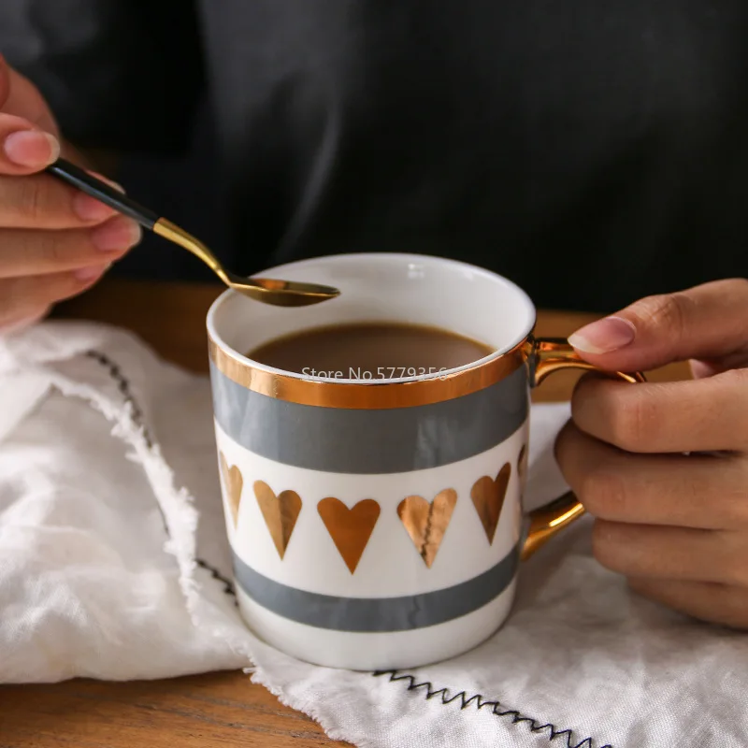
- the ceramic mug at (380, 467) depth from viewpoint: 33 centimetres
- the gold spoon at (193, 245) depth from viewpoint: 39 centimetres
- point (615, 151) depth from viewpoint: 52 centimetres
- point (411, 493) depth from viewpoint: 33 centimetres
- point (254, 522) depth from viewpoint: 35 centimetres
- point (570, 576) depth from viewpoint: 39 centimetres
